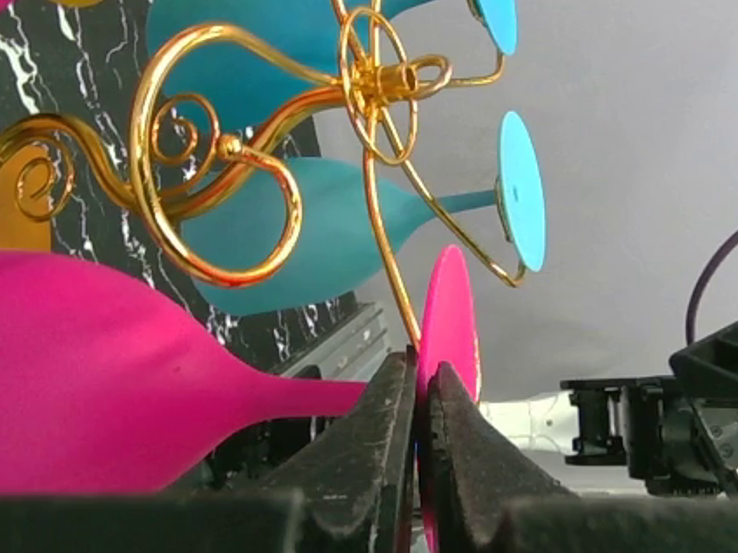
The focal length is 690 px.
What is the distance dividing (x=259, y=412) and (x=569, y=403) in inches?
22.15

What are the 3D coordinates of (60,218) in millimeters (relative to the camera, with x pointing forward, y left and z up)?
(505, 219, 41)

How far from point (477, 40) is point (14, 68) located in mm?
491

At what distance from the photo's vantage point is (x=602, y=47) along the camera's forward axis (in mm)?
723

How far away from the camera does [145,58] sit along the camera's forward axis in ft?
1.954

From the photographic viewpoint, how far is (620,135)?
0.742m

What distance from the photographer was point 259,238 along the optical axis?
0.341 meters

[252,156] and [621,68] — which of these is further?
[621,68]

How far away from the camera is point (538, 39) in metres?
0.750

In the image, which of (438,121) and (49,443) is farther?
(438,121)

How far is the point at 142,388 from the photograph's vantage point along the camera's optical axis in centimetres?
16.8

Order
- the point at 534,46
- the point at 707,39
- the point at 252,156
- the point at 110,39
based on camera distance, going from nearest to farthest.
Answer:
the point at 252,156, the point at 110,39, the point at 707,39, the point at 534,46

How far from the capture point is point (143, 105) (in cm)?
13.3

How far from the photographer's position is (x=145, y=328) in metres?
0.174

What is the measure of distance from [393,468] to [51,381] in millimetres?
110

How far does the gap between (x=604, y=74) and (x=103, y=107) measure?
508mm

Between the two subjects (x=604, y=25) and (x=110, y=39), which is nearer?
(x=110, y=39)

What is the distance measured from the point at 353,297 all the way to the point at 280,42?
0.601 meters

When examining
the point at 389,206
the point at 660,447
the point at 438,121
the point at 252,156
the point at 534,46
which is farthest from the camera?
the point at 438,121

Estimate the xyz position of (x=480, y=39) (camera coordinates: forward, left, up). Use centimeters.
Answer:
(77.8, -13.0, 27.5)

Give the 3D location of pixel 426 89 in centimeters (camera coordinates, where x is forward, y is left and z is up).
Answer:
(23.1, -2.0, 6.4)

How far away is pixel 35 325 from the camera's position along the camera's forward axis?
0.166m

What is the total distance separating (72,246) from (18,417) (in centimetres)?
38.2
